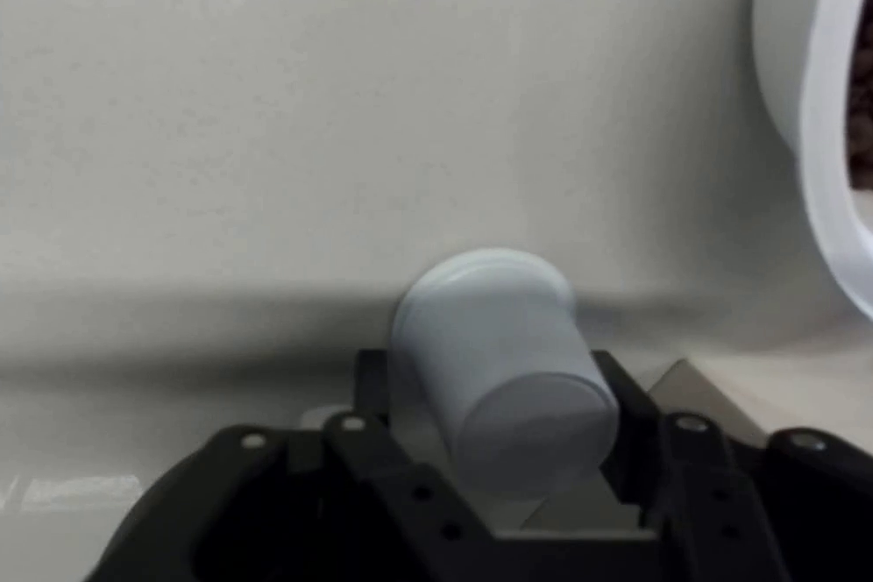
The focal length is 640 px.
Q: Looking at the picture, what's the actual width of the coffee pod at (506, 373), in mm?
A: Approximately 39 millimetres.
